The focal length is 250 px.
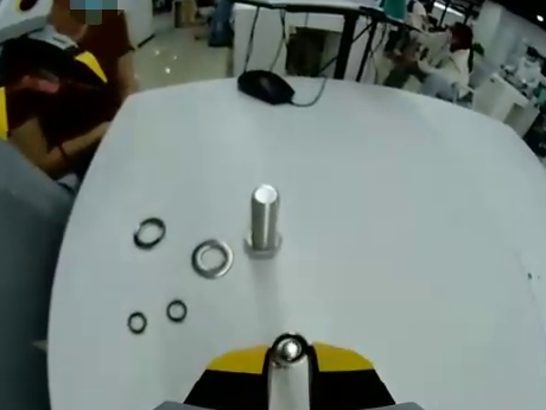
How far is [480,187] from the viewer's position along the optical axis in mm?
313

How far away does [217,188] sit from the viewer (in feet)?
0.862

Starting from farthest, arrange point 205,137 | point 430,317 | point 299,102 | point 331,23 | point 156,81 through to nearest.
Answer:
point 156,81 → point 331,23 → point 299,102 → point 205,137 → point 430,317

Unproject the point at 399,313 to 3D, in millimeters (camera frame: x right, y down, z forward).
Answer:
(111, 92, 185)

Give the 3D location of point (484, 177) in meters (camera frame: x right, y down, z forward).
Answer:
(0.379, -0.064, 0.334)

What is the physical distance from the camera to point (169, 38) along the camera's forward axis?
3717 mm

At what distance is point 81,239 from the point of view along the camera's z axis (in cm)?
21.2

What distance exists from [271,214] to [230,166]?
130 mm

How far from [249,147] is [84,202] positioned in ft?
0.717

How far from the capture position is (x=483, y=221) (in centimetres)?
26.4

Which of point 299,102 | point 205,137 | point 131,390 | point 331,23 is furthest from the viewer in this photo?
point 331,23

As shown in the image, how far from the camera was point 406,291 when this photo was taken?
0.650 ft

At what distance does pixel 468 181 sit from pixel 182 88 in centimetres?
52.8

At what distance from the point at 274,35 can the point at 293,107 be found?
1.683m

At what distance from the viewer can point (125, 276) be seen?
0.192 m

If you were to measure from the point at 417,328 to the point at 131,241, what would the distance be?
0.278 metres

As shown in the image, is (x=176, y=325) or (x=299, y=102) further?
(x=299, y=102)

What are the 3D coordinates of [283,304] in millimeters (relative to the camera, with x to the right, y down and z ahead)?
(8, 79, 188)

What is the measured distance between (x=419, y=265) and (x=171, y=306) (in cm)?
23.4

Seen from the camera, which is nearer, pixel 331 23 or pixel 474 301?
pixel 474 301

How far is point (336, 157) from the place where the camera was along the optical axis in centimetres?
30.9

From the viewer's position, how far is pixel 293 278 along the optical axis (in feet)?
0.665

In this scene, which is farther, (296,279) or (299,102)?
(299,102)
